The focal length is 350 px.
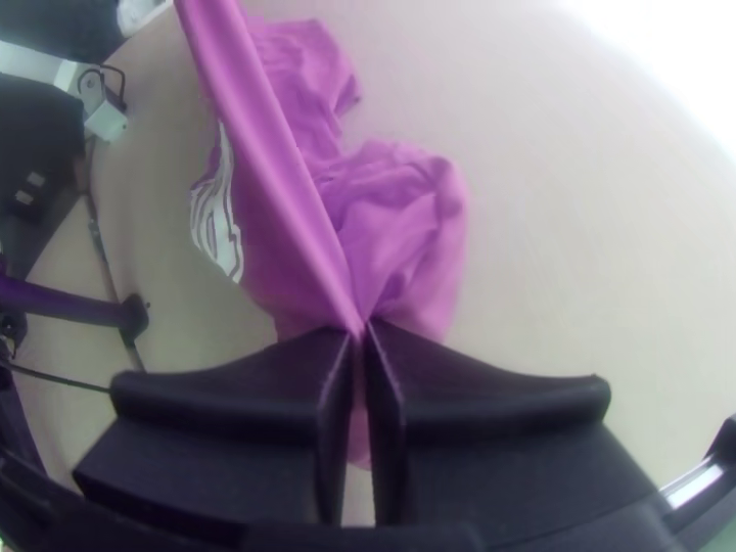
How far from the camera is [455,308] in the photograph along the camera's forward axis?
29.1 centimetres

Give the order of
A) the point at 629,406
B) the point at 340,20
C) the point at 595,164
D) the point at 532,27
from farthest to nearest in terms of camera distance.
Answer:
the point at 340,20 → the point at 532,27 → the point at 595,164 → the point at 629,406

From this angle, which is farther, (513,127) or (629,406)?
(513,127)

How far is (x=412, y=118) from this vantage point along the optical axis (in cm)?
33.1

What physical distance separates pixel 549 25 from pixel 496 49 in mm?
104

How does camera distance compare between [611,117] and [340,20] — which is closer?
[611,117]

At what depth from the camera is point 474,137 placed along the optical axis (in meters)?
0.32

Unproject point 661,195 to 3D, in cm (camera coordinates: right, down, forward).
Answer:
(31.1, -7.2, 26.6)

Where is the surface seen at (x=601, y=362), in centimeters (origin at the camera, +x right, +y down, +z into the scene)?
(20.6, 8.3, 25.7)

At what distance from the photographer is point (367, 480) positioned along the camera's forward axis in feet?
0.90

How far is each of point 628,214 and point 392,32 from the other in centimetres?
34.7

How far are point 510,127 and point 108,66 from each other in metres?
0.76

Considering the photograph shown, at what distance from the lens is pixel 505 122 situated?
31.3cm

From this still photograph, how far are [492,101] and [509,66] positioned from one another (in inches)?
2.41

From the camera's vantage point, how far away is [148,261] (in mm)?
359

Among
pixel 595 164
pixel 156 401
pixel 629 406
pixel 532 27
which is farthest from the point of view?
pixel 532 27

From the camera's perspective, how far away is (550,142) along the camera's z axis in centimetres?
30.0

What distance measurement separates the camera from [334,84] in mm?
339

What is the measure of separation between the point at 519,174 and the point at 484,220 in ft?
0.20

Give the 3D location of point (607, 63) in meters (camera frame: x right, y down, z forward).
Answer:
(0.304, -0.252, 0.301)

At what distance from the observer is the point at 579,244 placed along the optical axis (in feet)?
0.92

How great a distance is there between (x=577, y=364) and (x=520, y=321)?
68mm

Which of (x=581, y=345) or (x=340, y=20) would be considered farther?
(x=340, y=20)
